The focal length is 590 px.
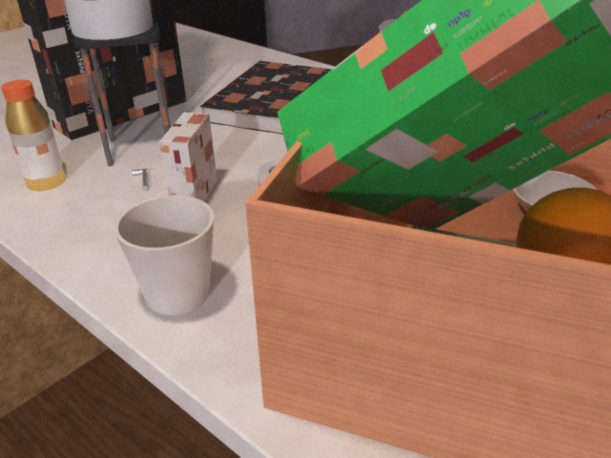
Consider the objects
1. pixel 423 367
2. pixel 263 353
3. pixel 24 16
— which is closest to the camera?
pixel 423 367

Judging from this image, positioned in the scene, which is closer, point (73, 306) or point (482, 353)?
point (482, 353)

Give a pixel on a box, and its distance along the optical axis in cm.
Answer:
[189, 156], 58.3 cm

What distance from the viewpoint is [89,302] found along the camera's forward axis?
511 mm

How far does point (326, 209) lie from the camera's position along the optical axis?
461 mm

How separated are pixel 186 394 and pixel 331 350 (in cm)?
13.4

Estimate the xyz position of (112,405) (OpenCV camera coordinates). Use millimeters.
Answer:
(-503, 461, 1546)

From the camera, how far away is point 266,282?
0.348 m

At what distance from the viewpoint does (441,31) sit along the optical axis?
32.2 centimetres

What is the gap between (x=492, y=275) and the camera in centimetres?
29.0

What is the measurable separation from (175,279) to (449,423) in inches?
9.14

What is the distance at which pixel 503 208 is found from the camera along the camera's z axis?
2.020 ft

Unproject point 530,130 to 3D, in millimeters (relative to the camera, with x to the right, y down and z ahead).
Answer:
(143, -63, 377)

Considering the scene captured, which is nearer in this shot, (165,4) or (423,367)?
(423,367)

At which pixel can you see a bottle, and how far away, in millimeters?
(31, 136), 632 millimeters

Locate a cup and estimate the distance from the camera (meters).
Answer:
(170, 267), 0.458 meters

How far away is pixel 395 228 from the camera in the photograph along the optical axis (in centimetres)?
29.8

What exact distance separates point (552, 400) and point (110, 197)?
499mm

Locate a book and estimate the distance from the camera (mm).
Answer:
(261,95), 825 mm

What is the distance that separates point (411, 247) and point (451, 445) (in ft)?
0.488

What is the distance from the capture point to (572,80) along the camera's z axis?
0.336 meters
